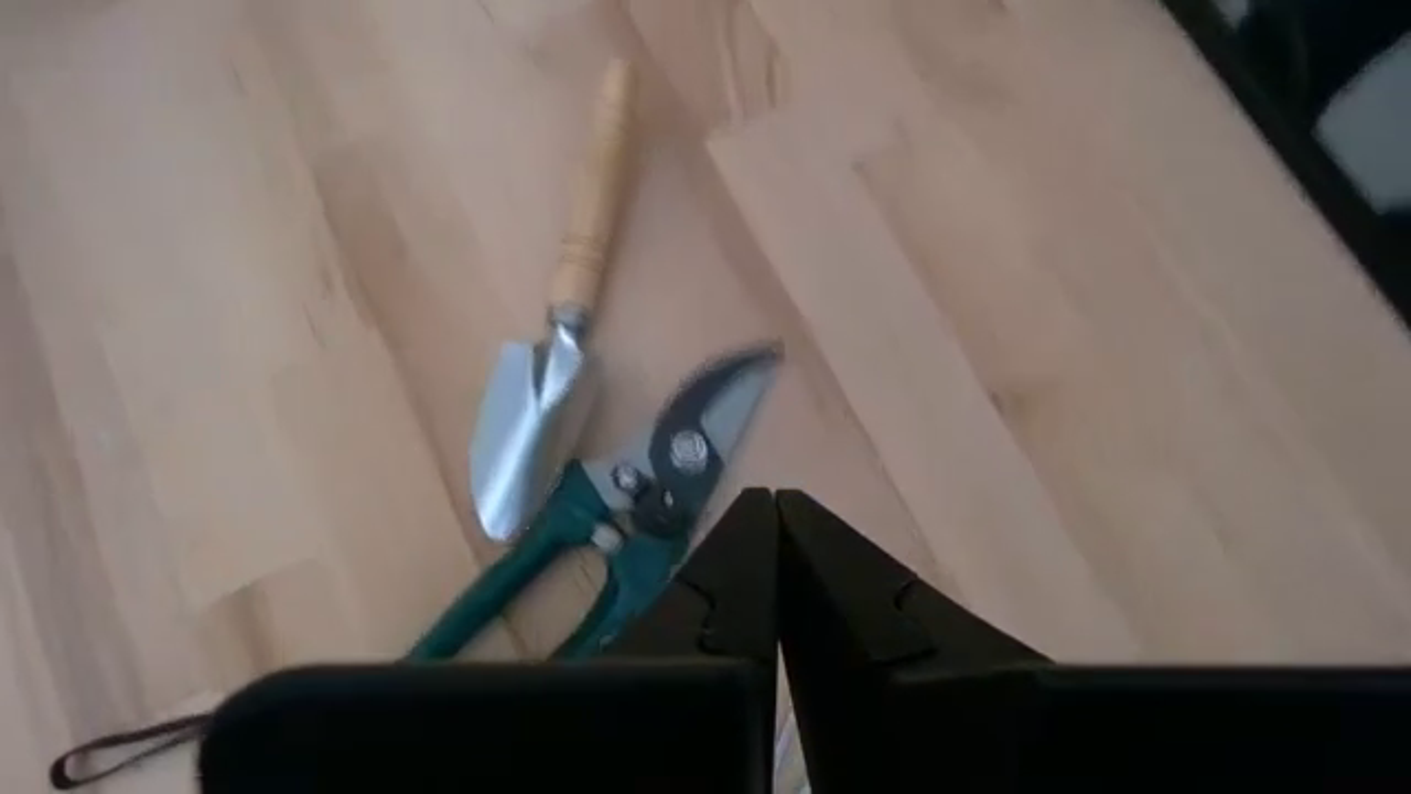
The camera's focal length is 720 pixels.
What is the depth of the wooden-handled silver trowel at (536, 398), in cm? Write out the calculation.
Physical size ≈ 14.0 cm
Edges: (486, 532), (627, 161)
Size in pixels = √((627 − 486)² + (532 − 161)²) = 397 px
Distance = focal length × physical size / size in pixels = 720 × 14.0 / 397 = 25.4 cm
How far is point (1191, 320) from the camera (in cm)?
26.2
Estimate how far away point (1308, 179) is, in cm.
27.4
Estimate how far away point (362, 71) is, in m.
0.28
